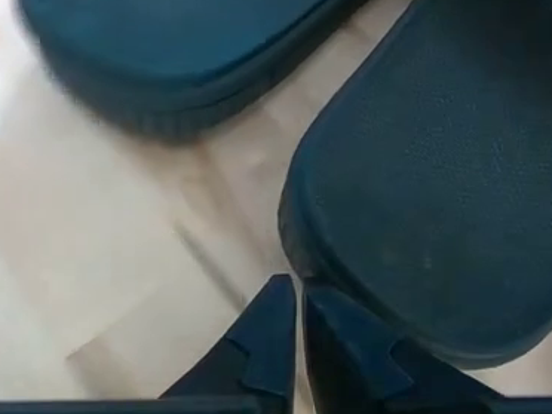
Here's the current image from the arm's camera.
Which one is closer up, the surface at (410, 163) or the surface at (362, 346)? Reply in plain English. the surface at (362, 346)
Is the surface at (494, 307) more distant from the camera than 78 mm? yep
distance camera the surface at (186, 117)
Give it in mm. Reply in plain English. Approximately 141 mm.
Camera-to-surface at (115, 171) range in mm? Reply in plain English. Approximately 145 mm.
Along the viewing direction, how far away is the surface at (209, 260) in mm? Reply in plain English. The camera is 138 mm from the surface at (209, 260).
